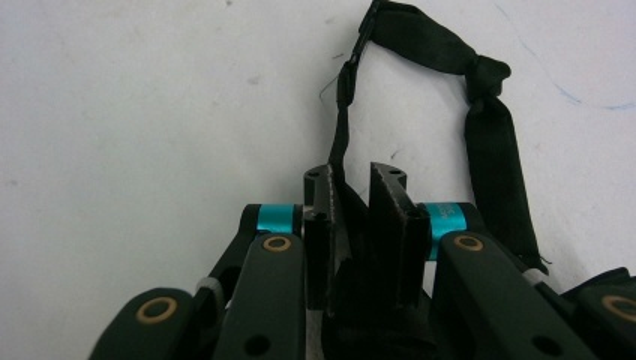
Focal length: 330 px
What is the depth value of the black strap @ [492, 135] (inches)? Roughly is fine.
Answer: 4 in
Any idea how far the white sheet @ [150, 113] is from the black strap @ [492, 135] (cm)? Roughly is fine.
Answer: 12 cm
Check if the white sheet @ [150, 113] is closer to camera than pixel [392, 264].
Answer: nope
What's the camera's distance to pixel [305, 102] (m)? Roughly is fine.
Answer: 0.12 m
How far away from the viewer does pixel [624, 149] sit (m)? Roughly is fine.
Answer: 0.13 m
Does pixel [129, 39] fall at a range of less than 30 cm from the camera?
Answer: yep
